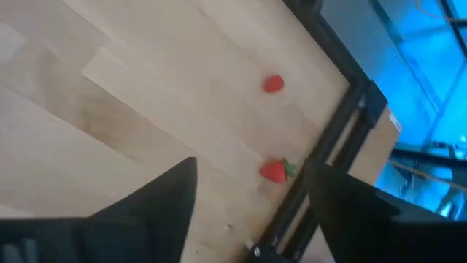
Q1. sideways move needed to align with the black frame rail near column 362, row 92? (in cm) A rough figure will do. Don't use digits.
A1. Twenty-one centimetres right

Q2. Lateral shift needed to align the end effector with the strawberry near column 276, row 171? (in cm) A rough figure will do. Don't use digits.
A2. Five centimetres right

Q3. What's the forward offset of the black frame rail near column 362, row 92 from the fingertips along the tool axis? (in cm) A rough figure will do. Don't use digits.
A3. Thirty-one centimetres

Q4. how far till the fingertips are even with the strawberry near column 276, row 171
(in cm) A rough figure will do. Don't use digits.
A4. Twenty centimetres

